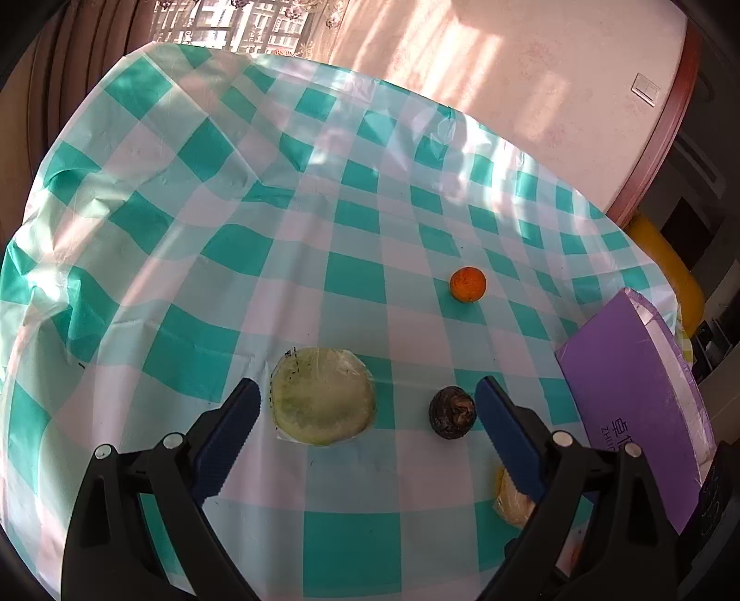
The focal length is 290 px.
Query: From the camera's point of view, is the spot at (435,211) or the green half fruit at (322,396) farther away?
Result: the spot at (435,211)
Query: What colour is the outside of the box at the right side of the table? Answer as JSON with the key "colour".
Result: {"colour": "purple"}
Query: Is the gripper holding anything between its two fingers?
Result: No, nothing is held.
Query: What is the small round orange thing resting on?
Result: It is resting on the checkered tablecloth.
